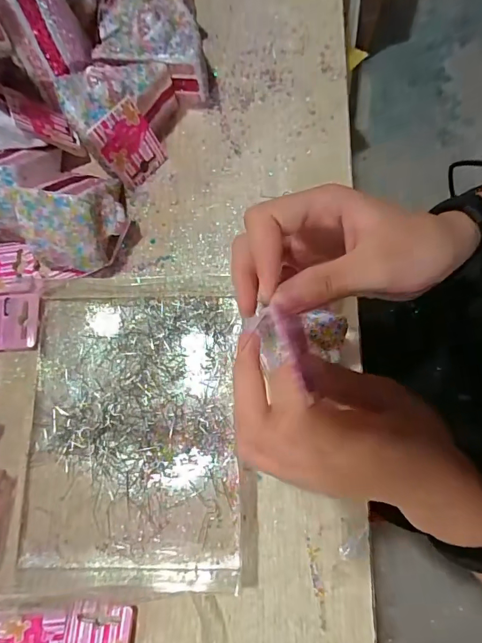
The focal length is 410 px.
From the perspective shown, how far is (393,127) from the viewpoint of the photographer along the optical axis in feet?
3.74

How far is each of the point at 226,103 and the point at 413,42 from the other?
1189mm

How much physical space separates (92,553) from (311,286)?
0.24 metres

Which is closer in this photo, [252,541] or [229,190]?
[252,541]

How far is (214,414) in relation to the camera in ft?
1.00

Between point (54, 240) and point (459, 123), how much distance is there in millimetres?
1238

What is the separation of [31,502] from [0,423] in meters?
0.07

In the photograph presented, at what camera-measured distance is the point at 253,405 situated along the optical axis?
18.7 centimetres

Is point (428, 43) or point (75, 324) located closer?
point (75, 324)

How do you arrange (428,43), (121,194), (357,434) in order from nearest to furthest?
1. (357,434)
2. (121,194)
3. (428,43)

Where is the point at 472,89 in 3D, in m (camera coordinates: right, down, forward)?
(0.657, -0.651, 1.151)

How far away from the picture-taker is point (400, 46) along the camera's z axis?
47.69 inches

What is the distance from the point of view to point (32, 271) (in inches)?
13.62

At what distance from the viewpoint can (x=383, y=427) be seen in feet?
0.56

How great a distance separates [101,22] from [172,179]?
0.13 m

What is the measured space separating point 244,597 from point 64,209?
295 millimetres

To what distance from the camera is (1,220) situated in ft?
1.08

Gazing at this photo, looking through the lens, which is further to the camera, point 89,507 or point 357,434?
point 89,507

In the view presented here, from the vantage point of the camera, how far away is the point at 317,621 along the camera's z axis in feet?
0.88

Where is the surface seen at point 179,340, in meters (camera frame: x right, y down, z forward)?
(-0.047, 0.016, 0.325)

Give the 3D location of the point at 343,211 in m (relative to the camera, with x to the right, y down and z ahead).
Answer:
(0.054, -0.056, 0.210)

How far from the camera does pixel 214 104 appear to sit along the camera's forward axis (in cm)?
37.9

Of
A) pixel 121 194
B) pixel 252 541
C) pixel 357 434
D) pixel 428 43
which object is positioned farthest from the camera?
pixel 428 43
